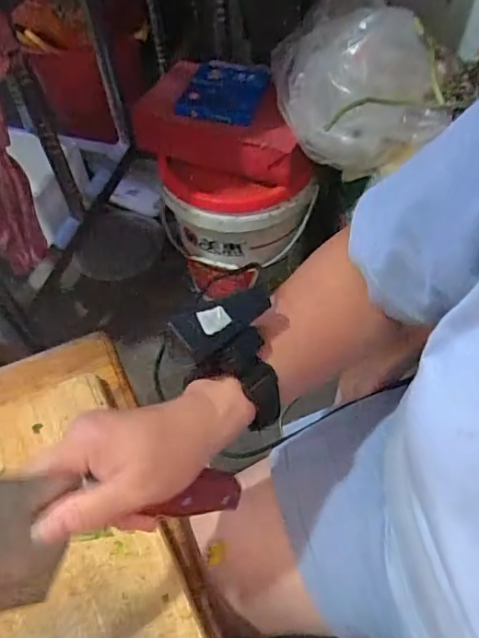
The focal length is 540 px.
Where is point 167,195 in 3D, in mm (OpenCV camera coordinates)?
(-124, -211, 926)

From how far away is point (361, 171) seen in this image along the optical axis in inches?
34.18

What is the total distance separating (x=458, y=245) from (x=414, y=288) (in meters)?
0.049

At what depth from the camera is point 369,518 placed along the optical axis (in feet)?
1.478

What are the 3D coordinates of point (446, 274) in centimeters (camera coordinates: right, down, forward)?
(12.5, -2.6, 32.4)

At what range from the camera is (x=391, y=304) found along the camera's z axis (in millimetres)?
376

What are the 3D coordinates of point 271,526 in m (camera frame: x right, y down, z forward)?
(0.028, 0.182, 0.463)

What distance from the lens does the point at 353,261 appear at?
0.389 meters

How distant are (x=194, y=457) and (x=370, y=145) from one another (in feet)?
2.195

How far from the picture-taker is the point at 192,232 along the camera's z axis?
0.984 metres

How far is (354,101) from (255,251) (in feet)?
1.080

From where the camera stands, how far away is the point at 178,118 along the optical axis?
2.940 ft

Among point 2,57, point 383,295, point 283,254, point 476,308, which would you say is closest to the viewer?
point 476,308

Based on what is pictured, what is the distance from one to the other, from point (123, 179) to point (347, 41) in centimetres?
68.1

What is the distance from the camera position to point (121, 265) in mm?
1246

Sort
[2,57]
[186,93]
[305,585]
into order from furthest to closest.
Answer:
[186,93], [2,57], [305,585]

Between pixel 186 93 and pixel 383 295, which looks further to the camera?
pixel 186 93

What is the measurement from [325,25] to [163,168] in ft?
1.169

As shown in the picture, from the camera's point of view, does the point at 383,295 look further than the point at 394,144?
No

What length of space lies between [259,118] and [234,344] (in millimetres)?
684

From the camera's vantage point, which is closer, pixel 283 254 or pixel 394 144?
pixel 394 144

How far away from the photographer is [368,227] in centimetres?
37.2

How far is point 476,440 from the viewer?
0.904 ft
